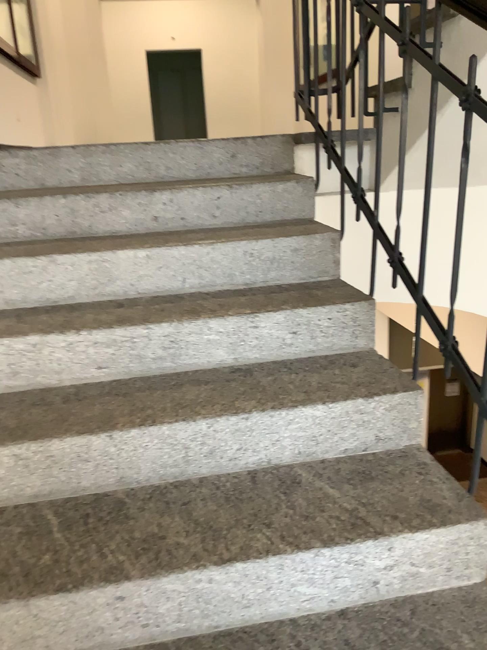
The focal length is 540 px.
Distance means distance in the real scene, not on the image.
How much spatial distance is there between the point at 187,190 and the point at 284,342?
0.79m

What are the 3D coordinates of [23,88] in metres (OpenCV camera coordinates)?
(-1.87, -1.95, 4.59)

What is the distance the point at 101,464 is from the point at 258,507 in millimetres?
382

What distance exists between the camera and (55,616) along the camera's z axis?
39.5 inches

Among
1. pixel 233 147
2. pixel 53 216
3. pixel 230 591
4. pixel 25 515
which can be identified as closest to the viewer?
pixel 230 591

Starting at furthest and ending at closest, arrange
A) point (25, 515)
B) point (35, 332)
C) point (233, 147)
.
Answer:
point (233, 147), point (35, 332), point (25, 515)

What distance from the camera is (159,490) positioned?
49.5 inches

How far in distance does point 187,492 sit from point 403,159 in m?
1.60

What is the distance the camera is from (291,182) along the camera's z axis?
2166 mm

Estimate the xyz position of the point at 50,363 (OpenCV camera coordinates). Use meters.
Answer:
(-0.53, 0.12, 1.48)

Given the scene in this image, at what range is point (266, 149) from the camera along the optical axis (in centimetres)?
235

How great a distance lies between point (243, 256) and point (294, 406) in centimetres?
65

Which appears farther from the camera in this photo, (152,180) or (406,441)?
(152,180)

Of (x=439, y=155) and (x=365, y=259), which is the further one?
(x=365, y=259)

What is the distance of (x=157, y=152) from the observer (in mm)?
2260

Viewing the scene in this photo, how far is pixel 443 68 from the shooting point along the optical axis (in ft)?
4.23

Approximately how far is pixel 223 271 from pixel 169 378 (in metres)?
0.45

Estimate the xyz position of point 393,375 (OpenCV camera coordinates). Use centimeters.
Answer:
(40, 15, 143)

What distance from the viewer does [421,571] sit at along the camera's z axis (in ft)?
3.67

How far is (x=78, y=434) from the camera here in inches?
48.3

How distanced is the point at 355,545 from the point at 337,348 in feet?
2.11

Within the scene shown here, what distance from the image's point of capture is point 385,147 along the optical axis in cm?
225

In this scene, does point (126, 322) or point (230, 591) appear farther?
point (126, 322)
